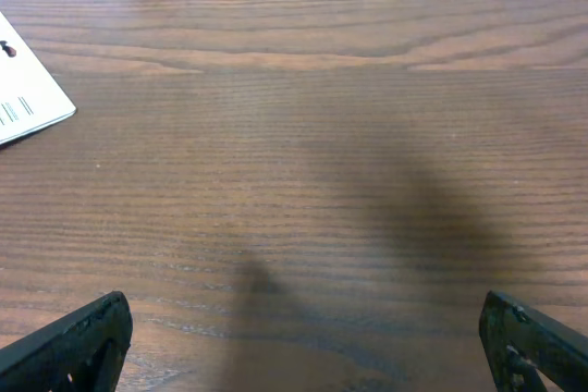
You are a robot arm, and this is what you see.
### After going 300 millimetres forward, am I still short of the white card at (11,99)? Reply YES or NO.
NO.

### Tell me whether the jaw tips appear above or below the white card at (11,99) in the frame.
Below.

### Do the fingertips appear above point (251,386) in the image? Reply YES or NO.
YES.

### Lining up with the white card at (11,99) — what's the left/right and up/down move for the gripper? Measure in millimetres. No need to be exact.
Left 189 millimetres, up 33 millimetres.

